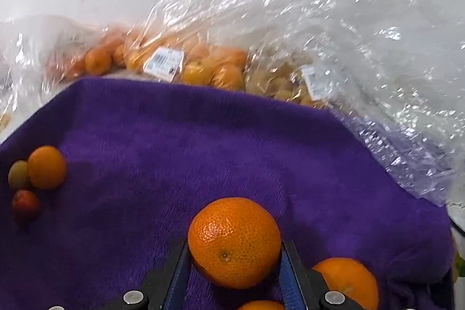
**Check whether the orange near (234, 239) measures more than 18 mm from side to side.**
yes

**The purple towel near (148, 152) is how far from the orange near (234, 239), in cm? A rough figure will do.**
13

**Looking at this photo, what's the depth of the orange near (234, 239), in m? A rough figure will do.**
0.11

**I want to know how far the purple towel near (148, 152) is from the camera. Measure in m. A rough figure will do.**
0.20

